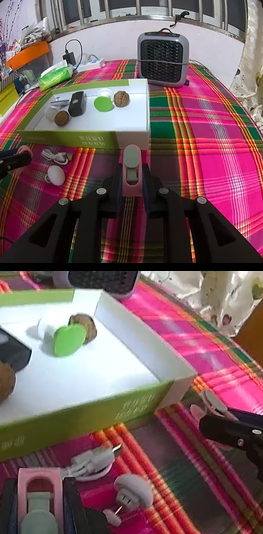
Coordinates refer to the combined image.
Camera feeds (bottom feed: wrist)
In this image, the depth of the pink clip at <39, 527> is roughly 94 mm.
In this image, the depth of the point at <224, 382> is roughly 338 mm.
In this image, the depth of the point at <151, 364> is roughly 277 mm.
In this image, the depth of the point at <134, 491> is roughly 151 mm.
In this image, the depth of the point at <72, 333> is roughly 230 mm.
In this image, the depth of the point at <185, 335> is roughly 391 mm.
